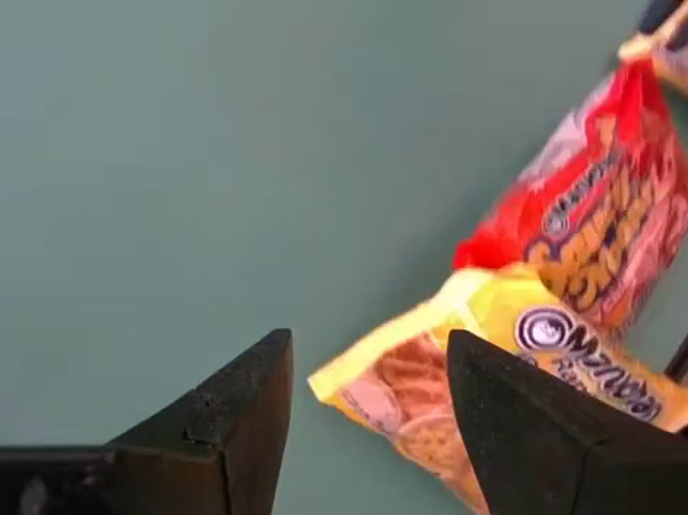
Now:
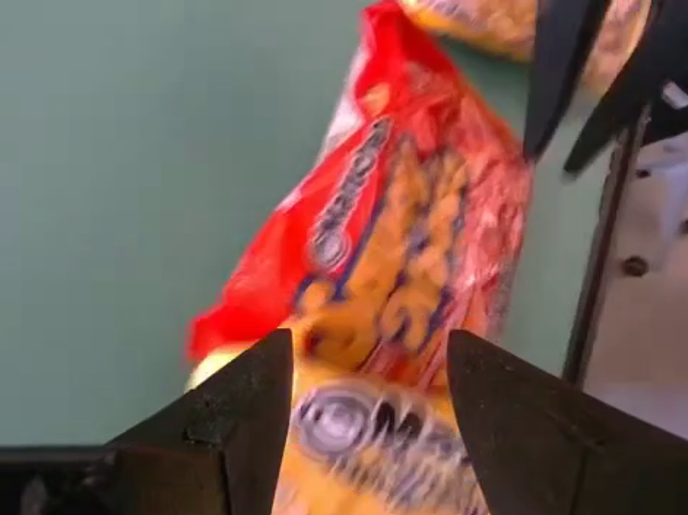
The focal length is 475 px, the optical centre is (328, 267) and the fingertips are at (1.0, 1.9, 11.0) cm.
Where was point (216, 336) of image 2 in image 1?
[470, 259]
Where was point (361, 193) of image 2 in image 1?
[587, 193]
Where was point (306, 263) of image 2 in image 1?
[538, 229]
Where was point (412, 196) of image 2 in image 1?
[617, 203]
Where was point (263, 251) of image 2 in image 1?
[508, 211]
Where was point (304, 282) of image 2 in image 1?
[534, 240]
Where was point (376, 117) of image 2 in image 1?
[609, 141]
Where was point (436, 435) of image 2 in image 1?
[596, 361]
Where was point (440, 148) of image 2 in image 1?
[645, 173]
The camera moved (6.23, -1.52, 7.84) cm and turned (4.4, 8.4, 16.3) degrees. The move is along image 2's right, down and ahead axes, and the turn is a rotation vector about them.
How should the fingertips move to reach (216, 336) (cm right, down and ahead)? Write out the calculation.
In image 1: (470, 259)
Lens distortion: small
Corrected for the turn = (470, 259) rotated by (-4.4, -8.4, -16.3) degrees = (395, 266)
Shift in x = 395 - 216 = 179 px
Pixels from centre = 395 - 328 = 67 px
Depth = (focal length * move right - pixels from centre * move ahead) / shift = (475 * 6.23 - 67 * 7.84) / 179 = (2959.25 - 525.28) / 179 = 2433.97 / 179 = 13.6 cm
Right of the camera = (x - centre x) * depth / focal length = (216 - 328) * 13.6 / 475 = -3.2 cm
Down from the camera = (y - centre y) * depth / focal length = (336 - 267) * 13.6 / 475 = 2.0 cm
From the fingertips = (right, down, depth) - fingertips = (-3.2, 2.0, 13.6) - (1.0, 1.9, 11.0) = (-4.2, 0.1, 2.6) cm
If I closed now, would that point be between the fingertips? no
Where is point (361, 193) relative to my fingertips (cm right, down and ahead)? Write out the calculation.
In image 1: (587, 193)
Lens distortion: small
Corrected for the turn = (587, 193) rotated by (-4.4, -8.4, -16.3) degrees = (478, 178)
Shift in x = 478 - 361 = 117 px
Pixels from centre = 478 - 328 = 150 px
Depth = (focal length * move right - pixels from centre * move ahead) / shift = (475 * 6.23 - 150 * 7.84) / 117 = (2959.25 - 1176) / 117 = 1783.25 / 117 = 15.2 cm
Right of the camera = (x - centre x) * depth / focal length = (361 - 328) * 15.2 / 475 = 1.1 cm
Down from the camera = (y - centre y) * depth / focal length = (193 - 267) * 15.2 / 475 = -2.4 cm
From the fingertips = (right, down, depth) - fingertips = (1.1, -2.4, 15.2) - (1.0, 1.9, 11.0) = (0.1, -4.3, 4.2) cm
If I closed now, would that point be between the fingertips? no
